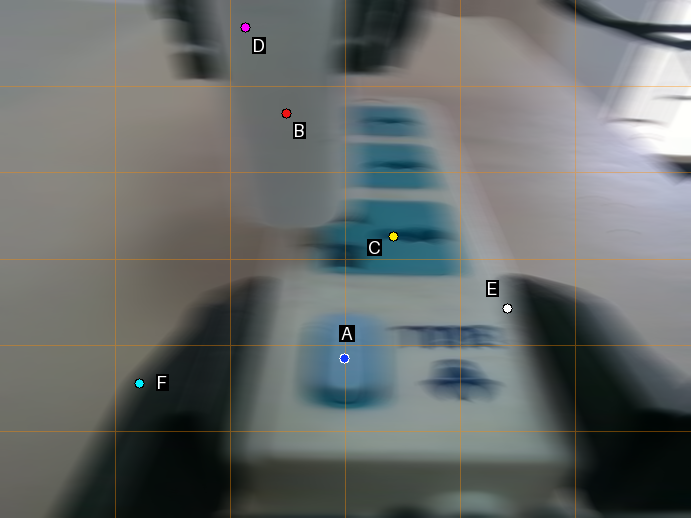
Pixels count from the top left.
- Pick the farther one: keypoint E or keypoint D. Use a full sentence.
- When keypoint E and keypoint D are compared by camera distance, the farther is keypoint E.
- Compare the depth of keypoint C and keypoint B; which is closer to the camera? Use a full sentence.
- Between keypoint C and keypoint B, the lens is nearest to keypoint B.
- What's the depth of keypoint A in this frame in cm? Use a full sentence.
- The estimated depth of keypoint A from the camera is 7.6 centimeters.
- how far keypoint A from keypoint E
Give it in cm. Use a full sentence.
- A straight line from keypoint A to keypoint E would be 3.8 centimeters long.
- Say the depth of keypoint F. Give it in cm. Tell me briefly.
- Keypoint F sits 6.4 centimeters from the camera.
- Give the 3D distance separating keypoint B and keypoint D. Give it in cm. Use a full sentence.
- The real-world distance between keypoint B and keypoint D is approximately 1.4 centimeters.
